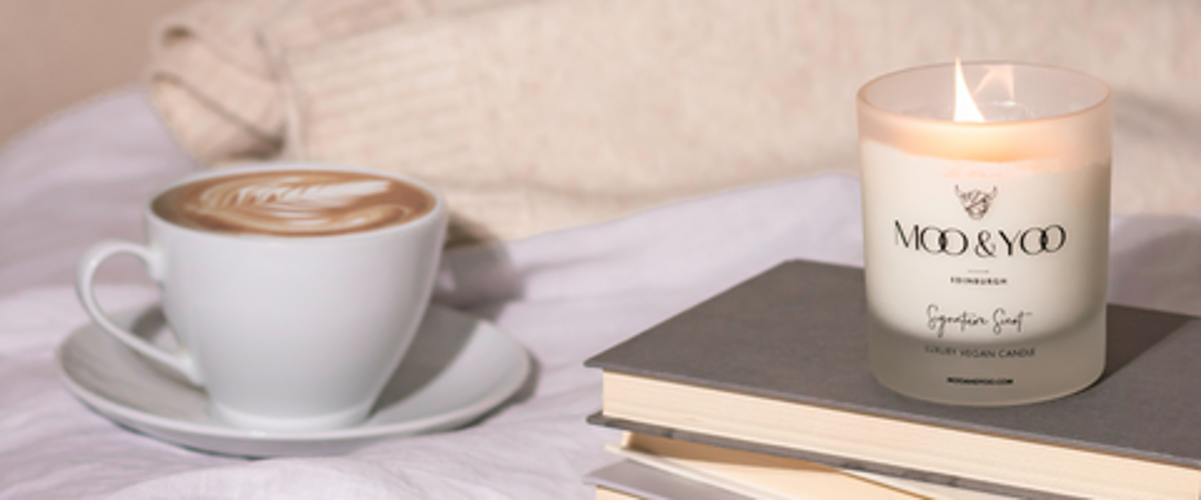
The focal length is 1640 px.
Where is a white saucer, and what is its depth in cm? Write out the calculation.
Location: (404, 406)
Edge pixels: (73, 391), (524, 381)
Span in the image = √((524 - 73)² + (391 - 381)²) = 451 px
True span ≈ 16.2 cm
Distance = focal length · true span / span in the image = 1640 · 16.2 / 451 = 58.9 cm
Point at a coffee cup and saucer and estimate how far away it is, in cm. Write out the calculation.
Location: (288, 316)
Edge pixels: (68, 336), (509, 336)
Span in the image = 509 - 68 = 441 px
True span ≈ 15.0 cm
Distance = focal length · true span / span in the image = 1640 · 15.0 / 441 = 55.8 cm
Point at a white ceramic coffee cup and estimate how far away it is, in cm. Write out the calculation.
Location: (283, 311)
Edge pixels: (83, 306), (424, 311)
Span in the image = √((424 - 83)² + (311 - 306)²) = 341 px
True span ≈ 11.3 cm
Distance = focal length · true span / span in the image = 1640 · 11.3 / 341 = 54.3 cm
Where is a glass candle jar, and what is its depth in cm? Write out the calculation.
Location: (987, 231)
Edge pixels: (984, 63), (987, 403)
Span in the image = √((987 - 984)² + (403 - 63)²) = 340 px
True span ≈ 8.8 cm
Distance = focal length · true span / span in the image = 1640 · 8.8 / 340 = 42.4 cm
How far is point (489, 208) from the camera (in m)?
0.72
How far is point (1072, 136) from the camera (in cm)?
41.5
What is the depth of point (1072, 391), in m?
0.43
